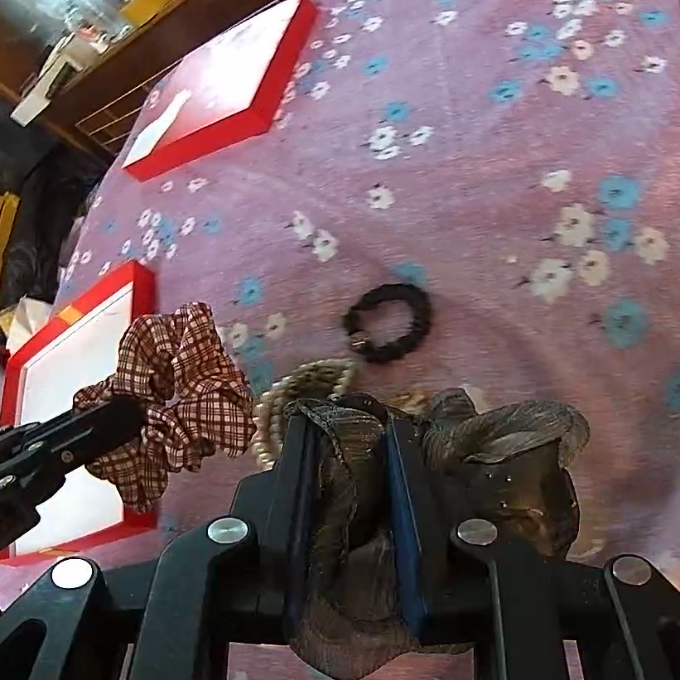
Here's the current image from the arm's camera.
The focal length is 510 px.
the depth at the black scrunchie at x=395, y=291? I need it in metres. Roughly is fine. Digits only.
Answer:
0.31
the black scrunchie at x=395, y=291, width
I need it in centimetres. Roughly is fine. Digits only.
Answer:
6
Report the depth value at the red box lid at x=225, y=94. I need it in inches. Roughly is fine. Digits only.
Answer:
21
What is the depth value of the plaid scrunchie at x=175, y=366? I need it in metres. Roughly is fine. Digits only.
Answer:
0.20
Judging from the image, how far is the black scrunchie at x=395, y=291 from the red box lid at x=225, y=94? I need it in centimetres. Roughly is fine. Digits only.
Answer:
35
